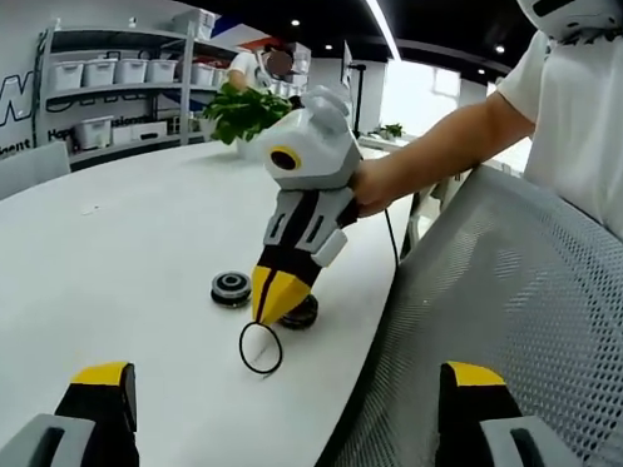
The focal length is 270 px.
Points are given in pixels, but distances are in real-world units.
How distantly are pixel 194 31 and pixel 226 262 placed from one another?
287.5 centimetres

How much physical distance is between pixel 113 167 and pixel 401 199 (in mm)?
1068

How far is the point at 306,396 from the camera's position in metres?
0.18

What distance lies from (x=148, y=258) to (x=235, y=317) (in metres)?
0.17

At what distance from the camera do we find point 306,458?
0.13 meters

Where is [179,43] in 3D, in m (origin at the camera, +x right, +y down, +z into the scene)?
(-1.356, -2.054, 2.022)

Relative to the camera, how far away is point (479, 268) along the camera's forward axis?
206 millimetres

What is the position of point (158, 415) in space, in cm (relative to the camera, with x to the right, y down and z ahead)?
(-11.1, 13.2, 13.6)

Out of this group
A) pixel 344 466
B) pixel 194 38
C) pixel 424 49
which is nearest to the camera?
pixel 344 466

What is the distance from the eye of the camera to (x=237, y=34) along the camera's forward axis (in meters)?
3.10

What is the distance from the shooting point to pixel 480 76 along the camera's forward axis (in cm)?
395.9

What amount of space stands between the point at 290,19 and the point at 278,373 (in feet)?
17.26

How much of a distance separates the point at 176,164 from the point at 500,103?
0.96 metres

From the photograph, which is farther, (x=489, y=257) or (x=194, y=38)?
(x=194, y=38)

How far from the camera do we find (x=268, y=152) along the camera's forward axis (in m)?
0.21

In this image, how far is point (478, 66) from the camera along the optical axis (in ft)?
12.62

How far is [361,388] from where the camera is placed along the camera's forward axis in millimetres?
201

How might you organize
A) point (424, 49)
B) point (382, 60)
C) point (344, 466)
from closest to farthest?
point (344, 466)
point (424, 49)
point (382, 60)

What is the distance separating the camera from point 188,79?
6.884 feet

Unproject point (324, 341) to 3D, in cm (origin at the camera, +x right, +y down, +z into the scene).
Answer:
(1.2, 10.0, 23.3)

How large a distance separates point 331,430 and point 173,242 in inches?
13.15

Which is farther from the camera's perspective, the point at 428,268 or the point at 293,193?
the point at 428,268
